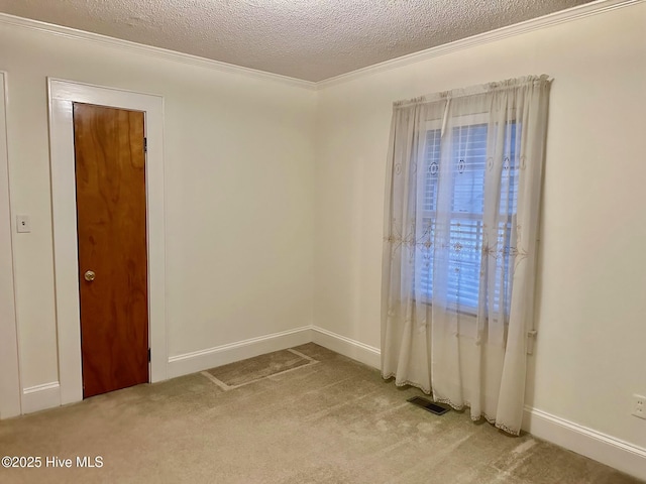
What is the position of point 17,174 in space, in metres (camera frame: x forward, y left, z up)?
(2.78, 1.99, 0.44)

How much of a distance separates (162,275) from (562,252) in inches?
112

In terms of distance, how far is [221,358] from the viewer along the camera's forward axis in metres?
3.79

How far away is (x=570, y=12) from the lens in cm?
246

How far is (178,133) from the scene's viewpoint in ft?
11.2

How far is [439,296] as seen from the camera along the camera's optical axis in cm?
309

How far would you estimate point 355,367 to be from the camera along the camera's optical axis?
3791 mm

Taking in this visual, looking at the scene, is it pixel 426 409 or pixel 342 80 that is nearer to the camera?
pixel 426 409

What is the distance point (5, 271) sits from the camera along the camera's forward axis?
2.77m

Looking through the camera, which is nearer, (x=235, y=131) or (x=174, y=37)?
(x=174, y=37)

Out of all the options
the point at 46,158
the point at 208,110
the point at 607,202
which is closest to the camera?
the point at 607,202

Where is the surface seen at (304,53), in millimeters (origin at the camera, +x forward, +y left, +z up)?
(3301, 144, 1456)

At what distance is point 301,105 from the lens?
4.17 m

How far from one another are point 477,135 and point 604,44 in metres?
0.82

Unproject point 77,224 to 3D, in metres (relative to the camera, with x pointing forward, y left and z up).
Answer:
(2.99, 1.72, 0.12)

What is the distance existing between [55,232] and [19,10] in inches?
54.1

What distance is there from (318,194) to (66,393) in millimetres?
2696

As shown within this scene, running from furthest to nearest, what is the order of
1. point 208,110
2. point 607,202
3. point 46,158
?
point 208,110 > point 46,158 > point 607,202

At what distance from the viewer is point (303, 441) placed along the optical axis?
2.62m

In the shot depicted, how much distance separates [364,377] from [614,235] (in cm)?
211

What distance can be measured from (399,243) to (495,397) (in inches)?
50.2

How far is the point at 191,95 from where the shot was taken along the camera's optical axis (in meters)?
3.47

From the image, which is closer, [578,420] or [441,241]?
[578,420]
